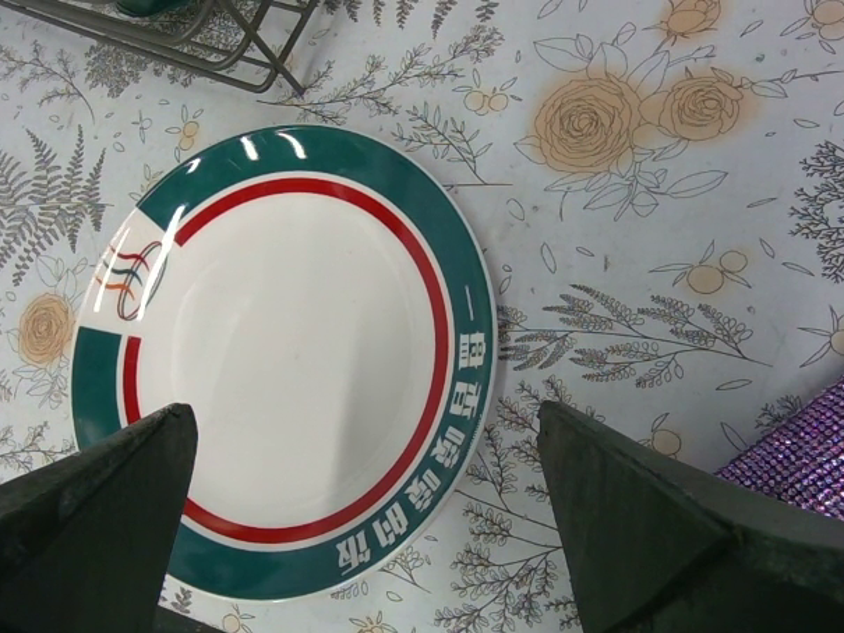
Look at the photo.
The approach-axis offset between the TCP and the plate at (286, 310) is 10 cm.
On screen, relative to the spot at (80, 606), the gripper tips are higher.
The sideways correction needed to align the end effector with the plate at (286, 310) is 4 cm left.
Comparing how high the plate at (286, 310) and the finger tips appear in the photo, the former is higher.
